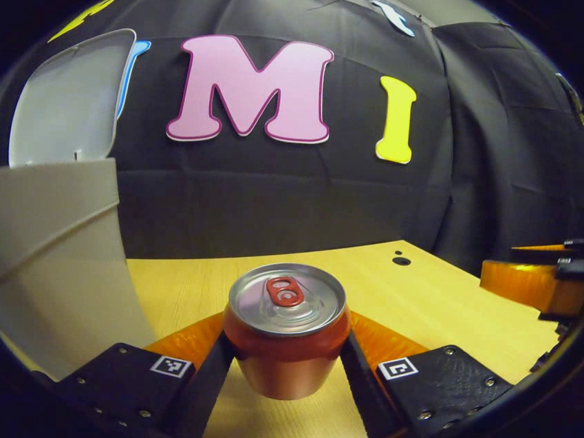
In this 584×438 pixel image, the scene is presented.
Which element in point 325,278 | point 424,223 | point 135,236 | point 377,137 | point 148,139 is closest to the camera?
point 325,278

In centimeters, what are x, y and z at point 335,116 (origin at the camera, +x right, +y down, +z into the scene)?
(10.4, -27.6, 46.4)

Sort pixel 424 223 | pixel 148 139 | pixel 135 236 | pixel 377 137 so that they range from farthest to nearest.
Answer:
pixel 424 223, pixel 377 137, pixel 135 236, pixel 148 139

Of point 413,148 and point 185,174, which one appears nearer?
point 185,174

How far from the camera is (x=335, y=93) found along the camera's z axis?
0.439 m

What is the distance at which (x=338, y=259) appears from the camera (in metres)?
0.567

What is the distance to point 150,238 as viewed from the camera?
17.88 inches

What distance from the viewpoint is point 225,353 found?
0.099 meters

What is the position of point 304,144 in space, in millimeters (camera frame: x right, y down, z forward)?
(29, -193, 471)

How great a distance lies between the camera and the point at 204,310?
0.349 m

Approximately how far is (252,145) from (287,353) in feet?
1.450

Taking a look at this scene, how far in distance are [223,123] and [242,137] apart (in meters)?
0.053

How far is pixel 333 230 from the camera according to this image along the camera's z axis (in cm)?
59.4

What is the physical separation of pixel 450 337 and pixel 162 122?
2.404 feet

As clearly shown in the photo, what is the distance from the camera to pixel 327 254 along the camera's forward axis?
1.964ft

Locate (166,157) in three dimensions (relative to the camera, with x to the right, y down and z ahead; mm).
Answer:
(-261, -148, 390)

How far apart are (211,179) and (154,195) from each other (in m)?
0.138

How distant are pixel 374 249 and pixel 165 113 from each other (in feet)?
2.241

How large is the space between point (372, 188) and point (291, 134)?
281 millimetres

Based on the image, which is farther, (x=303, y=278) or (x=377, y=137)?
(x=377, y=137)

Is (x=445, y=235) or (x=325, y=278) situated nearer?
(x=325, y=278)

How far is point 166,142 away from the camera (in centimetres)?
37.8

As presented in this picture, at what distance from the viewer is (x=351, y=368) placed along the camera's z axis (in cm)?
8.4
